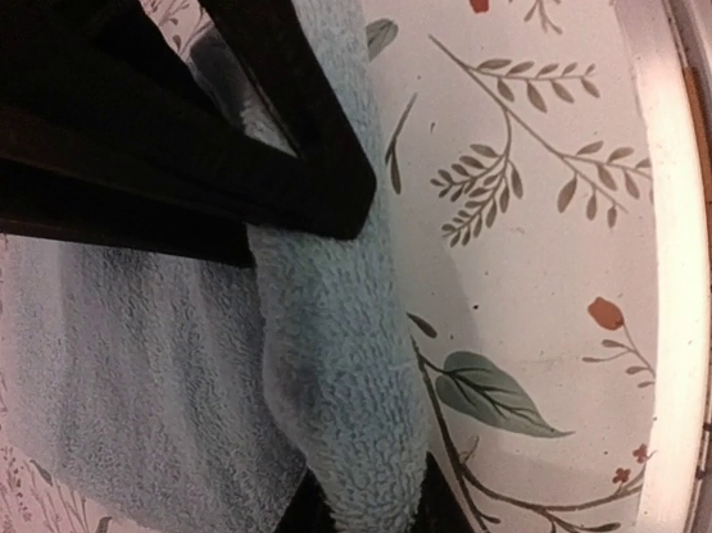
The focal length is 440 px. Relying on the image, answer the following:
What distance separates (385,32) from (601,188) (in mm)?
74

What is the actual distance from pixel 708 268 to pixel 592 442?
0.053 m

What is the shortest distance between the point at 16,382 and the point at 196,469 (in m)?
0.171

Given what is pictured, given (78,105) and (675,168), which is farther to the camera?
(675,168)

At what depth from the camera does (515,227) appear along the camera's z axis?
9.5cm

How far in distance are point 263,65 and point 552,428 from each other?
0.095m

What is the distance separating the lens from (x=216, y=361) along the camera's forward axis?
12.0 cm

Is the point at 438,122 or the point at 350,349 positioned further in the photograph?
the point at 438,122

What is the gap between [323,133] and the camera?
7.2 cm

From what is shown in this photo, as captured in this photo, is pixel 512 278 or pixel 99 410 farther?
pixel 99 410

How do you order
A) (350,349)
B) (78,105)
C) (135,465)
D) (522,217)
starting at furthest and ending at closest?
(135,465)
(522,217)
(350,349)
(78,105)

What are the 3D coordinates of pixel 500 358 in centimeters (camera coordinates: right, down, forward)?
(3.3, 2.1, 9.5)

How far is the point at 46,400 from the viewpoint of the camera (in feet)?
0.579

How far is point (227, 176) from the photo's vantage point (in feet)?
0.191

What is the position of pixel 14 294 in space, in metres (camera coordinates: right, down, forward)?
(-0.213, 0.019, 0.216)

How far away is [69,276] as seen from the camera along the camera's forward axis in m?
0.168

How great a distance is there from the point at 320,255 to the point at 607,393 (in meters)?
0.069

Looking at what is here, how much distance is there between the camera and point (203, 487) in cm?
12.2

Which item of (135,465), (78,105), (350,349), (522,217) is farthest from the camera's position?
(135,465)

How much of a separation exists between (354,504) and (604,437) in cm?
5.7

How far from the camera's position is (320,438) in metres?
0.070

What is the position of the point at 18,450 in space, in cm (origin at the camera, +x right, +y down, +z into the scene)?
(-23.0, 12.7, 22.0)

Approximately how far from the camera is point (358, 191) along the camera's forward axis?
7.9 cm
